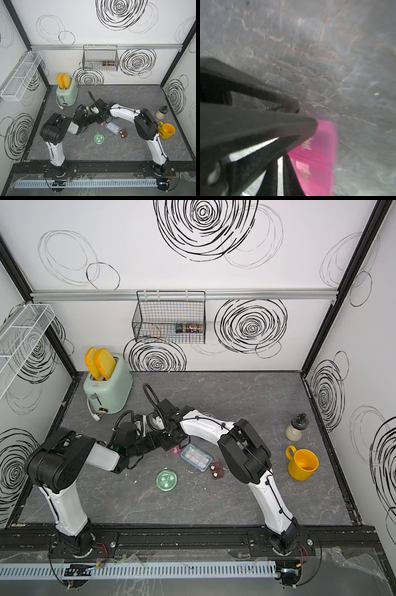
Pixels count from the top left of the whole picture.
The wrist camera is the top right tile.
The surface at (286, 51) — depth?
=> About 10.4 centimeters.
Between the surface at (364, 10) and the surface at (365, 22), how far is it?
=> Close to 0.9 centimeters.
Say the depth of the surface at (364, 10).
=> It's roughly 9.7 centimeters from the lens.
